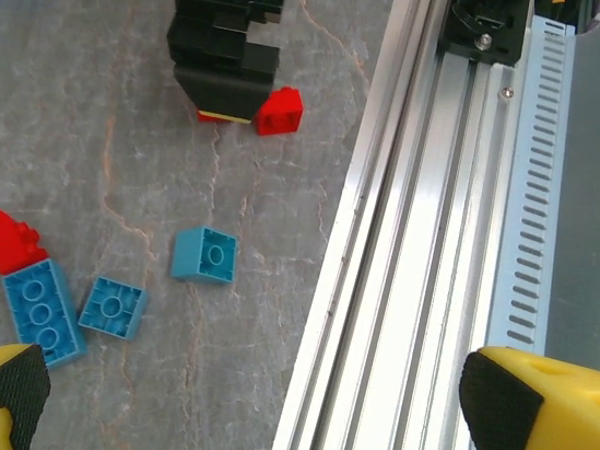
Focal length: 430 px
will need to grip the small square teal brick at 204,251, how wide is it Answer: The true width of the small square teal brick at 204,251 is 42 mm.
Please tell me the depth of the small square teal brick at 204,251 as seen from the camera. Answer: The distance from the camera to the small square teal brick at 204,251 is 283 mm.
